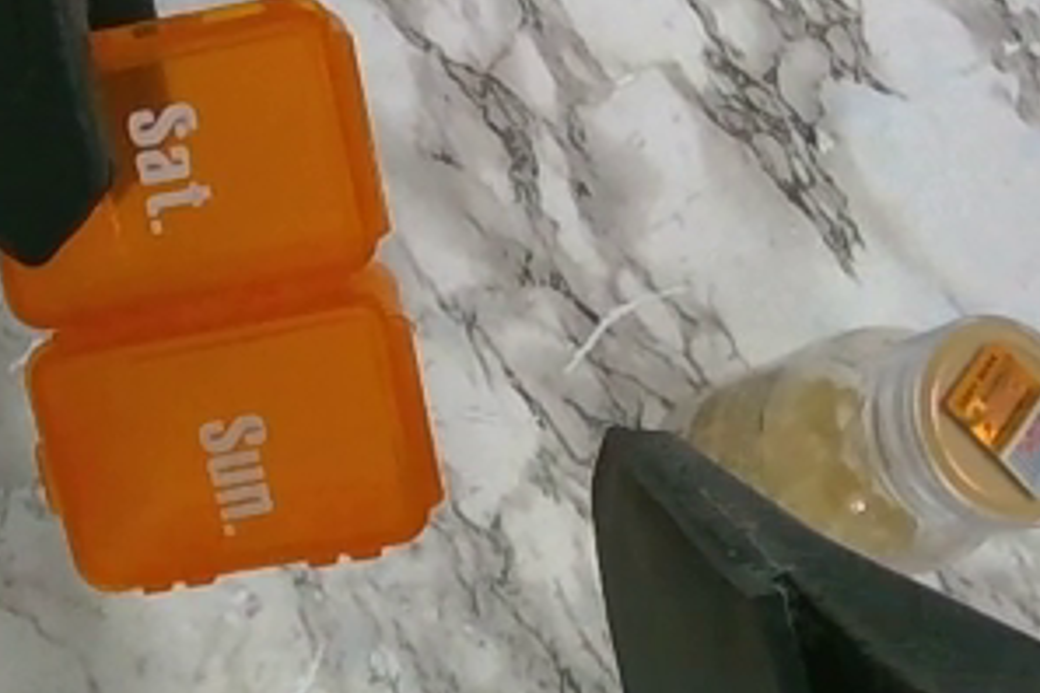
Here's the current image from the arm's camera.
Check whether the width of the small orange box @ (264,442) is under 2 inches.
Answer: yep
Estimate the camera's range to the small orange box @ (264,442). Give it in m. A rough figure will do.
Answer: About 0.14 metres from the camera.
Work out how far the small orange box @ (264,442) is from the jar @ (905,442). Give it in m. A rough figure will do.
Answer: About 0.15 metres, straight-line.
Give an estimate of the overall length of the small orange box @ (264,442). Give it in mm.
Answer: Roughly 38 millimetres.
